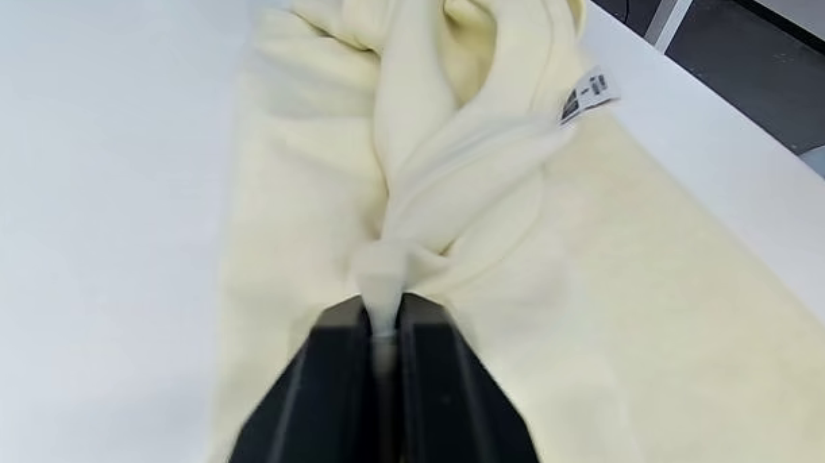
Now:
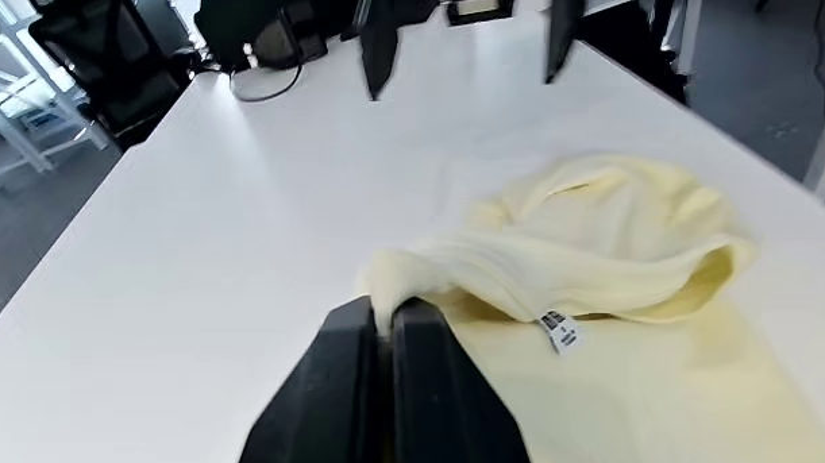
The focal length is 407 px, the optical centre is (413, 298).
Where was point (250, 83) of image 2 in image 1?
out of view
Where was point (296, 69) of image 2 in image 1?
out of view
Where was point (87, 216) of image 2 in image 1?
out of view
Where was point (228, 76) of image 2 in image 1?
out of view
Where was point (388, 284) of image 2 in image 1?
moved
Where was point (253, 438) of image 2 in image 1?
on the gripper
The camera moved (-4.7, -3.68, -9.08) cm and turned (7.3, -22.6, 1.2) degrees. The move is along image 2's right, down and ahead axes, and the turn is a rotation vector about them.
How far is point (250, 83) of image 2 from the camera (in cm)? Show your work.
Same point in image 1: out of view, so can't triangulate
Depth by eye ≈ 87.1 cm
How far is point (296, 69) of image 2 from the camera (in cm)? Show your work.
Same point in image 1: out of view, so can't triangulate
Depth by eye ≈ 85.6 cm
